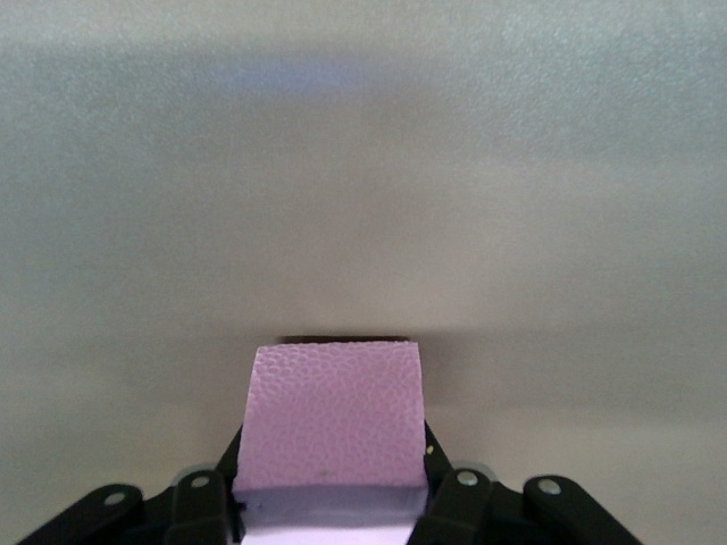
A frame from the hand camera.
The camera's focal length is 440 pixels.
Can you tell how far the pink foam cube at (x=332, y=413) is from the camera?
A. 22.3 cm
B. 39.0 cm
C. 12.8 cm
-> C
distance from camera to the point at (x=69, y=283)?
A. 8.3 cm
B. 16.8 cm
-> B
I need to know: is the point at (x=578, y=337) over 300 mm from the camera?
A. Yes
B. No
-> B
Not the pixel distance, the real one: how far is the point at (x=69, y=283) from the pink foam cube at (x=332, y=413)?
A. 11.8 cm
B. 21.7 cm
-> A
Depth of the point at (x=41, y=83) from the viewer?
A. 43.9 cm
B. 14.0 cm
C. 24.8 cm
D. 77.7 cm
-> B
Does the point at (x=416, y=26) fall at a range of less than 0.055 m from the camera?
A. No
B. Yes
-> A
